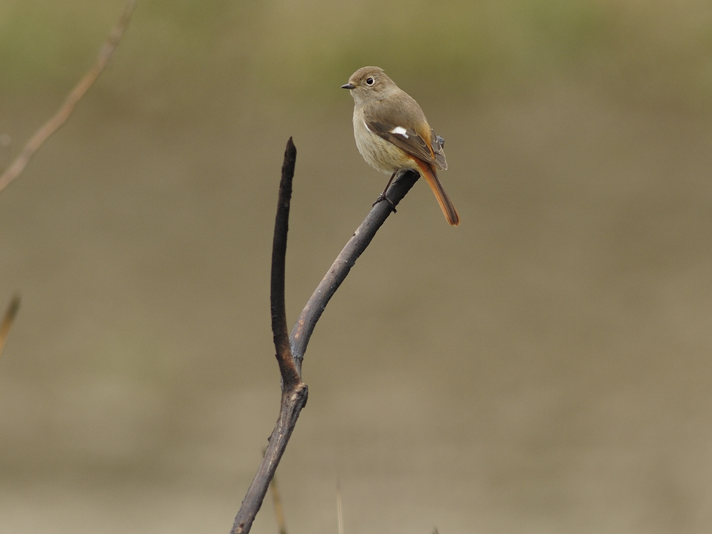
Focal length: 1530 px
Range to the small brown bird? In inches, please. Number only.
41.3
